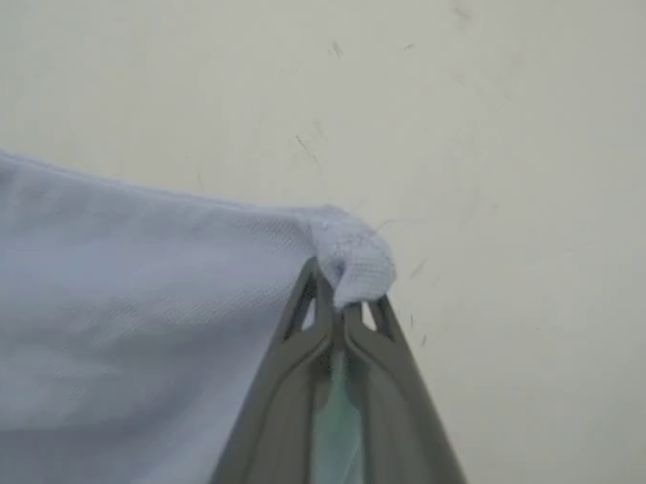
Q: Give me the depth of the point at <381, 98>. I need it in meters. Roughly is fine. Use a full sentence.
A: The z-distance from the camera to the point at <381, 98> is 0.38 m.
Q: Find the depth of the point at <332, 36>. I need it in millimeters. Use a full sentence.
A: The camera sees the point at <332, 36> at a depth of 391 mm.
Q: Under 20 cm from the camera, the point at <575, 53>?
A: no
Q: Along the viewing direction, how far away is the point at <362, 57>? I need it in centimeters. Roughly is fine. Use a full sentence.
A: The distance between the lens and the point at <362, 57> is 38 cm.
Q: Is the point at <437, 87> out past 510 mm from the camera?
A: no
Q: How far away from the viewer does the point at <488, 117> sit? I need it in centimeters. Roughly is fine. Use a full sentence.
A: From the lens, the point at <488, 117> is about 34 cm away.
